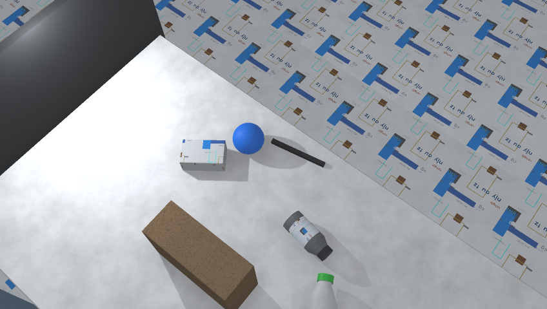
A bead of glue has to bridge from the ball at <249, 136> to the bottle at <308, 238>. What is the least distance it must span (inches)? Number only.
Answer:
6.2
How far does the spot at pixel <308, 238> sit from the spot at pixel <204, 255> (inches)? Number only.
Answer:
8.2
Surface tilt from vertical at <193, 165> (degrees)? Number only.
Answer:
1
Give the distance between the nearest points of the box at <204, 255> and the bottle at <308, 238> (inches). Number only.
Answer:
4.2
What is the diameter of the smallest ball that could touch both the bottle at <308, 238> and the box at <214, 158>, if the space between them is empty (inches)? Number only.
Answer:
7.0
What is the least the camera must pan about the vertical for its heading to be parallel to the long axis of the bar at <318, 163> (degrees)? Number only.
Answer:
58
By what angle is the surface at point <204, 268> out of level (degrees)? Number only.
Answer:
0
